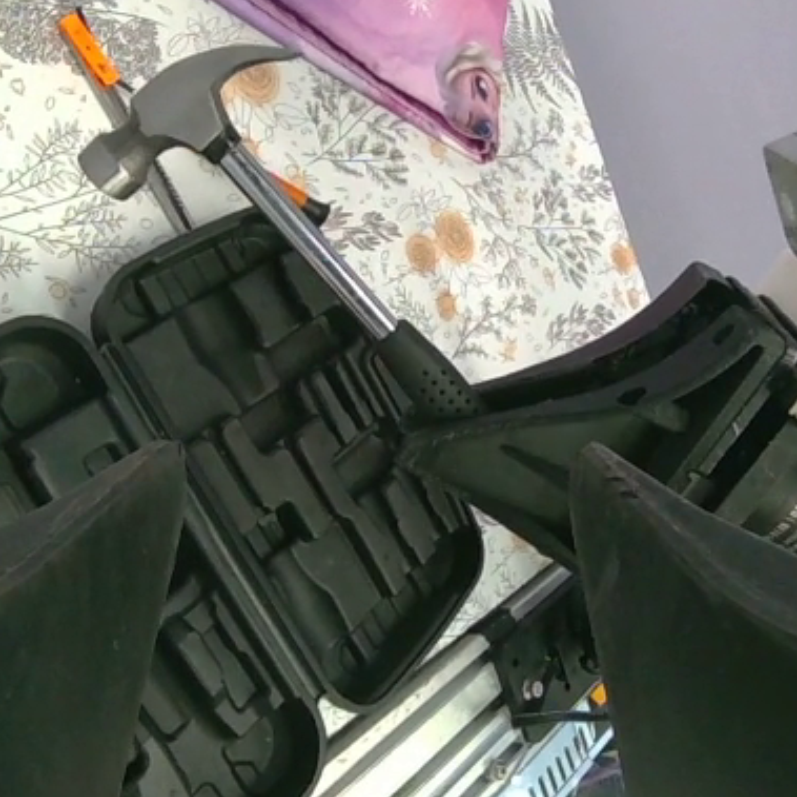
I'd like the distance from the camera to the case at <327, 566>. (in cm) Tell me briefly.
Answer: Roughly 43.1 cm.
I'd like the distance from the camera to the hammer at <175, 110>. (in cm) Tell me briefly.
Answer: Roughly 23.8 cm.
How far should the hand move laterally to line up with the case at <327, 566>, in cm? Tell me briefly.
Answer: Approximately 3.1 cm to the left.
